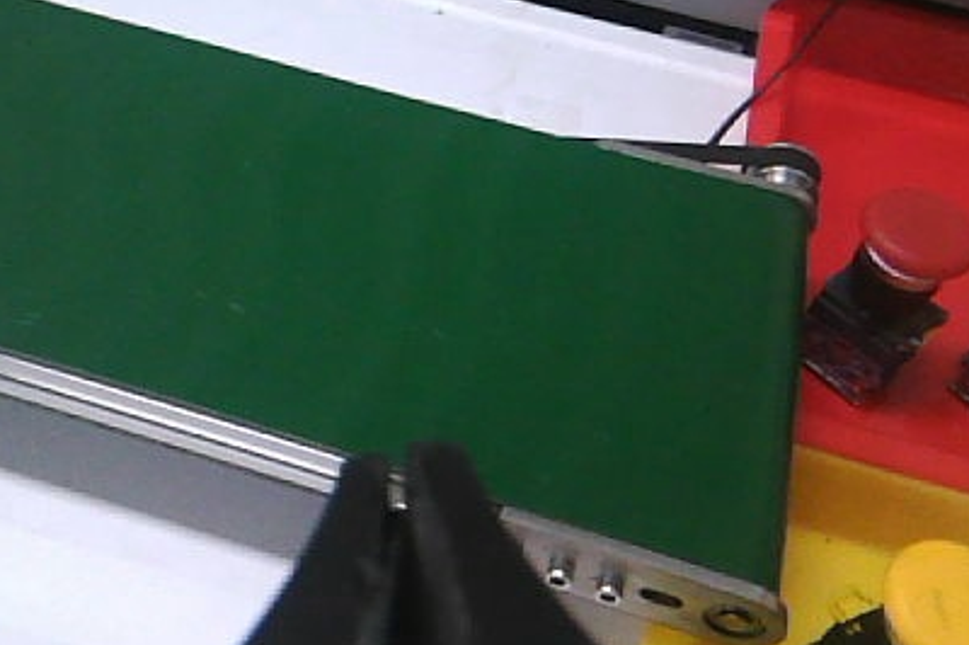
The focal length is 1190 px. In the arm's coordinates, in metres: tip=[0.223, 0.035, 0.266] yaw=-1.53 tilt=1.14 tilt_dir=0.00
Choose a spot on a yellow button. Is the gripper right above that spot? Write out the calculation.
Yellow button: at (958, 612)
Spot straight below the gripper: below the image
Offset right in the image ~ 0.152 m
Offset up in the image ~ 0.085 m
Image right, in the arm's axes = (cos(yaw), sin(yaw)) = (cos(-1.53), sin(-1.53)) = (0.041, -0.999)
Image up, in the arm's axes = (-sin(yaw), cos(yaw)) = (0.999, 0.041)
Move = offset right * image right + offset up * image up = 0.152 * (0.041, -0.999) + 0.085 * (0.999, 0.041) = (0.091, -0.148) m
Goal = tip + move = (0.223, 0.035) + (0.091, -0.148) = (0.314, -0.113) m
Length of the move = sqrt(0.091**2 + (-0.148)**2) = 0.174 m
Lined up (within 0.02 m)? 0.174 >= 0.02, so no
